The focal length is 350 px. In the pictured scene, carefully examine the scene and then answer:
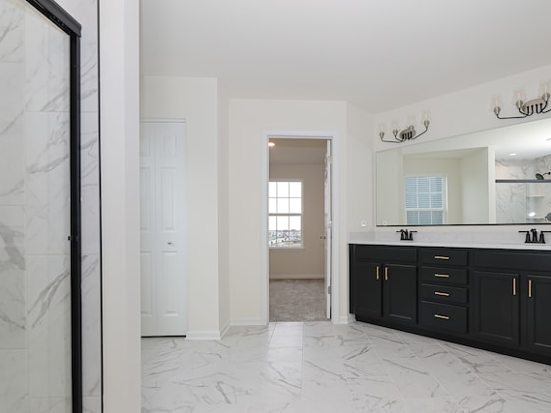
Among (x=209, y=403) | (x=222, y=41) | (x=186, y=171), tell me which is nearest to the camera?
(x=209, y=403)

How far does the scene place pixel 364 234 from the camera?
13.1 feet

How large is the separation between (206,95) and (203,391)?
2.51 meters

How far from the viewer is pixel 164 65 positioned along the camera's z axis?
10.0ft

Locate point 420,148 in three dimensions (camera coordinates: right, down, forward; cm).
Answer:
(164, -66, 387)

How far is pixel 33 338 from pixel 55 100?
32.1 inches

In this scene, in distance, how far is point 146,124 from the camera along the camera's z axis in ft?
11.0

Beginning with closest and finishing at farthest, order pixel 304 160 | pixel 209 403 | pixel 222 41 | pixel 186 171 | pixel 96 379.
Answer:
pixel 96 379
pixel 209 403
pixel 222 41
pixel 186 171
pixel 304 160

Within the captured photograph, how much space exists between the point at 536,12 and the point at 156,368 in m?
3.62

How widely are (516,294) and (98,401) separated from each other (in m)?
2.96

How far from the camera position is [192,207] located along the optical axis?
332 cm

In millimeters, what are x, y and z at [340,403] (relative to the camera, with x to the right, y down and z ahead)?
(394, 1195, 2087)

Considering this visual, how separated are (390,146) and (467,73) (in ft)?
3.79

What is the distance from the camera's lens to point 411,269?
11.2 feet

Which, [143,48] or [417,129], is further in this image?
[417,129]

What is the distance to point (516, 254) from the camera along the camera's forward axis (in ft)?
9.01

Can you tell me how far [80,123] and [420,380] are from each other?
2.54 meters

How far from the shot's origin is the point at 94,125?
133 centimetres

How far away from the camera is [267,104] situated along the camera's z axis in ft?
12.6

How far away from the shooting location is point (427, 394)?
2.19 metres

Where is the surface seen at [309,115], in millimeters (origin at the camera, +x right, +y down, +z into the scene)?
(380, -1017, 3861)

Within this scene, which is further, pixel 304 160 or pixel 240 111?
pixel 304 160
